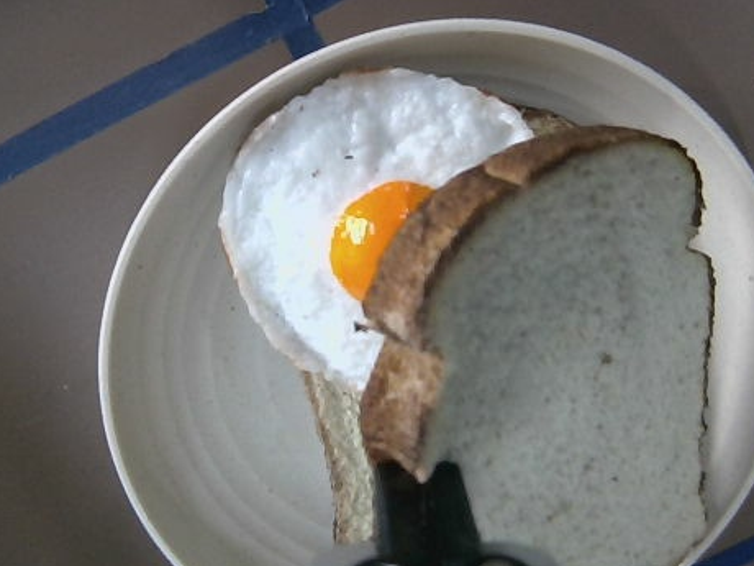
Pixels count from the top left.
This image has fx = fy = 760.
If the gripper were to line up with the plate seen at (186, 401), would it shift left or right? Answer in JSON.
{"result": "left"}
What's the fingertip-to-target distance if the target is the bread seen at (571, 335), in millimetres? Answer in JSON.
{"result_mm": 49}
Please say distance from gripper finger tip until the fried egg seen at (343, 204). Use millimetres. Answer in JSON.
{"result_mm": 78}
